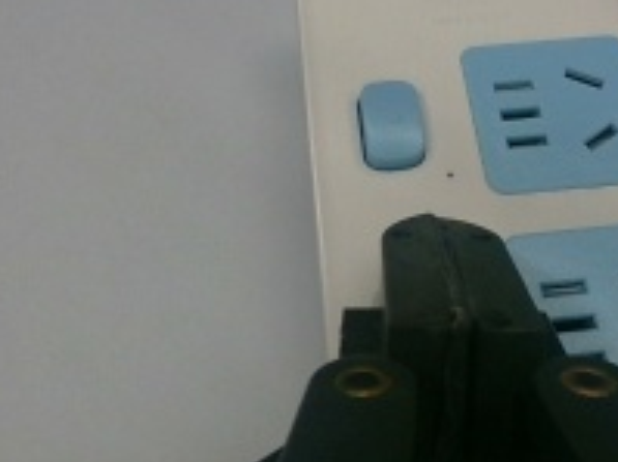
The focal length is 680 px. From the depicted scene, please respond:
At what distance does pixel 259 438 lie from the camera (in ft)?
0.436

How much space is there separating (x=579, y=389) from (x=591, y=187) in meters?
0.062

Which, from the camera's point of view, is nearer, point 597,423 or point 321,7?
point 597,423

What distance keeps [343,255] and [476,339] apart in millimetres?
48

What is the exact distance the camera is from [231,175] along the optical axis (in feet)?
0.524

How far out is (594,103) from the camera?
12.6 cm

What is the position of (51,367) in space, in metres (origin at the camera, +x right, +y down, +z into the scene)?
(-0.052, 0.028, 0.143)

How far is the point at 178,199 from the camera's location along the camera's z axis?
6.22 inches

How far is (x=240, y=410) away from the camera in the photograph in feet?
0.445

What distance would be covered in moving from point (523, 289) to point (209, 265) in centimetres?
8.6

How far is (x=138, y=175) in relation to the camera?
16.1 cm

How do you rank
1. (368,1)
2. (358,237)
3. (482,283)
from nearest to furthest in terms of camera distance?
(482,283) < (358,237) < (368,1)

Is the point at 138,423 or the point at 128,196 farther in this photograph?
the point at 128,196

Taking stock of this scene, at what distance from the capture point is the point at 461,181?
121mm

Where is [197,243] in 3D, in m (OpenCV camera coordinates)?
(-0.024, 0.003, 0.153)

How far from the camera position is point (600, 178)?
11.9cm

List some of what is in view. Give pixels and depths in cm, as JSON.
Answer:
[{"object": "blue rocker switch", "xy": [389, 125], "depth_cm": 12.5}]

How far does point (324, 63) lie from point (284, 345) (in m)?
0.058
